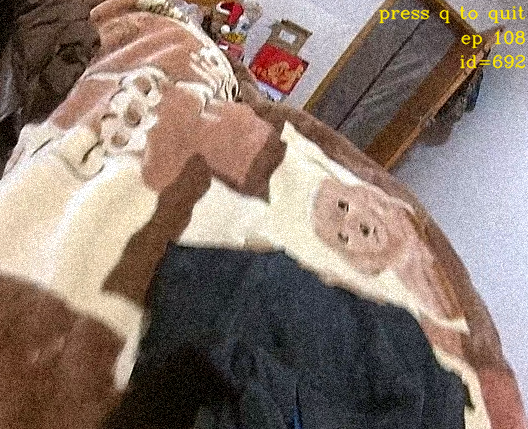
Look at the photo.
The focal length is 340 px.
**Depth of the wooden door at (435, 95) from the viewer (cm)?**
I'd estimate 222cm.

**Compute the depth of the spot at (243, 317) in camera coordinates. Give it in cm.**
About 32cm.

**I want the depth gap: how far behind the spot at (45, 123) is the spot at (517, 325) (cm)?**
Roughly 74cm farther from the camera.

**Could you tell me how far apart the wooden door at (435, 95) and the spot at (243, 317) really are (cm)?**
About 254cm, straight-line.

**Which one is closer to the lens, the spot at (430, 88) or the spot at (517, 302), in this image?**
The spot at (517, 302), by the look of it.

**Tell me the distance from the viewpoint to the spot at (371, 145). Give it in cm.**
It's 325cm away.

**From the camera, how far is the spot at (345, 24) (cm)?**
I'd estimate 247cm.

